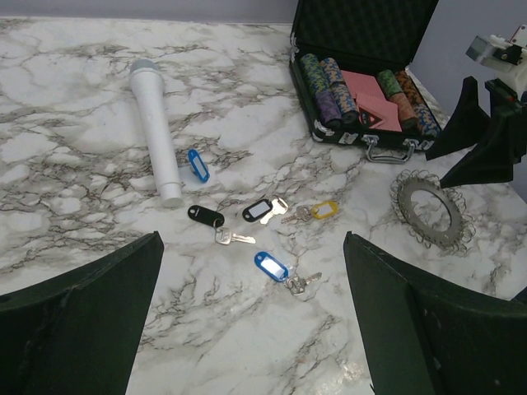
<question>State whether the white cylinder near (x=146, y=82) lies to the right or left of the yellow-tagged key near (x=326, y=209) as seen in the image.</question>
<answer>Left.</answer>
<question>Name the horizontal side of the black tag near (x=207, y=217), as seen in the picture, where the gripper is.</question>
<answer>Right.</answer>
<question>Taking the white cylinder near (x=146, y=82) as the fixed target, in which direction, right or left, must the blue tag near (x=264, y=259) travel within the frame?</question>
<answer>Left.</answer>
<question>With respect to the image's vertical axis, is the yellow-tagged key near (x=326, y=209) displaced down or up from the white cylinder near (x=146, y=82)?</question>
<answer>Down.</answer>
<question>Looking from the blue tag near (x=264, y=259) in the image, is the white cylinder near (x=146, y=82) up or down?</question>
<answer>Up.</answer>
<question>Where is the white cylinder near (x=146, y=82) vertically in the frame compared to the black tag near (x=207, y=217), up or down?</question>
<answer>Up.</answer>
